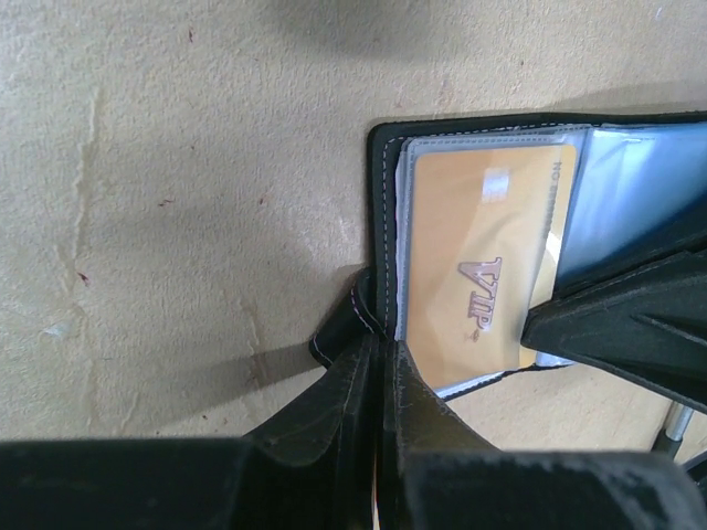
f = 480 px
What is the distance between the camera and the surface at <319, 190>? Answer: ~127 mm.
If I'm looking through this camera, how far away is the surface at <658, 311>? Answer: ~148 mm.
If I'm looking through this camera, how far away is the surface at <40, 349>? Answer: ~116 mm.
